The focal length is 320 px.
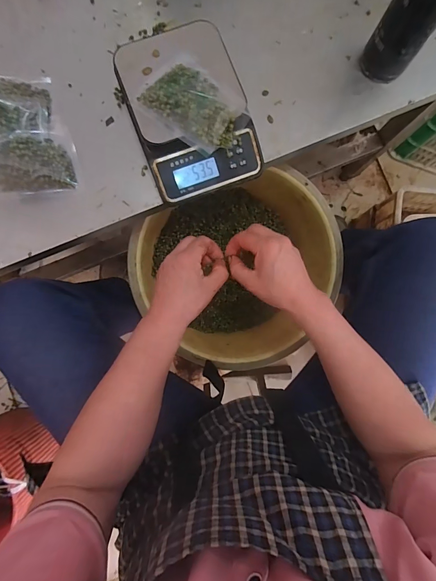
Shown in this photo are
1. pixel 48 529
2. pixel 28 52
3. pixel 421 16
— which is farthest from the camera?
pixel 28 52

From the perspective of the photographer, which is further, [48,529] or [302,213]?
[302,213]

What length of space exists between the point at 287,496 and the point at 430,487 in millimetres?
116

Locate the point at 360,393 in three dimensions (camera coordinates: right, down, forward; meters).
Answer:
(0.159, 0.115, 0.354)

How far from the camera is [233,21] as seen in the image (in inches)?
19.20

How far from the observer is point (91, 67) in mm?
475

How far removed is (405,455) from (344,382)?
0.292ft

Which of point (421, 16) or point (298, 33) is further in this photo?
point (298, 33)

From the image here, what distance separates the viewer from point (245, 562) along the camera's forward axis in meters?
0.220

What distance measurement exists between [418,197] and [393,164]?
0.977 ft

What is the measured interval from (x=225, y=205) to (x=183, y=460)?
443mm

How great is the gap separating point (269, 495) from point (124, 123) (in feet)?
1.634

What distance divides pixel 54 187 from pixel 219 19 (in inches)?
14.23

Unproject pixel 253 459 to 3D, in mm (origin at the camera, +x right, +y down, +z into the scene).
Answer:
(39, 187, 350)

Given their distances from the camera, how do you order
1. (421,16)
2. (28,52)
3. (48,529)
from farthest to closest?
1. (28,52)
2. (421,16)
3. (48,529)

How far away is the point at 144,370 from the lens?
35.4cm

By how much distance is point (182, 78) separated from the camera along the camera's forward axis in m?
0.391

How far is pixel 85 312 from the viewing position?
17.41 inches

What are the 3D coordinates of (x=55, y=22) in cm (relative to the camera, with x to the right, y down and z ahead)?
(-24.6, -40.4, 47.7)

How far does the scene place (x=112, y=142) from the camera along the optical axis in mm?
458

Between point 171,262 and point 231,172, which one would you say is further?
point 231,172

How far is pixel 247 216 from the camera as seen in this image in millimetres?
636

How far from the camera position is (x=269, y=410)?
41.3 centimetres
